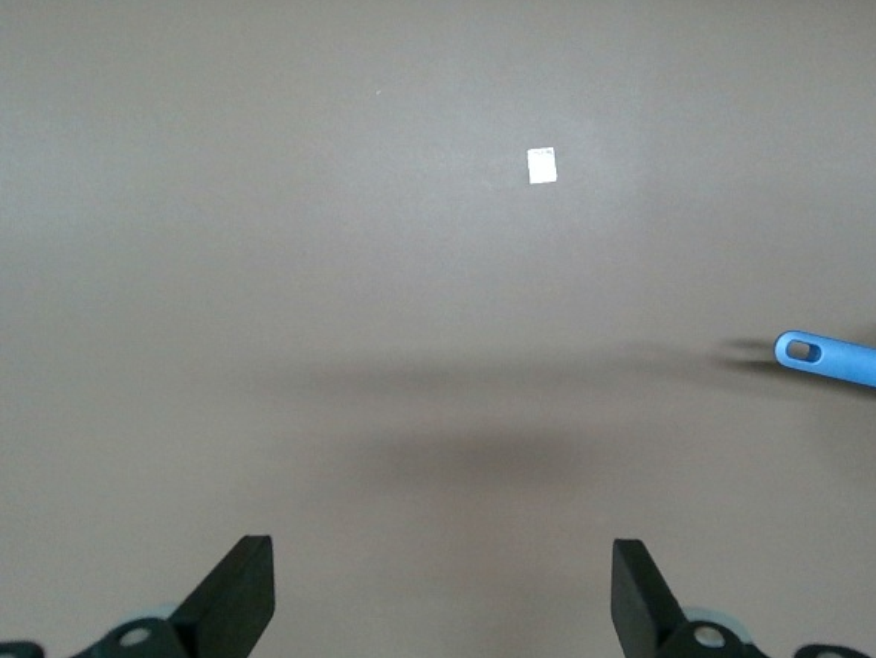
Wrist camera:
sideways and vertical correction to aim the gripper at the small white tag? Right 6.5cm / up 18.9cm
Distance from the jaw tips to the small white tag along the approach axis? Approximately 38.2cm
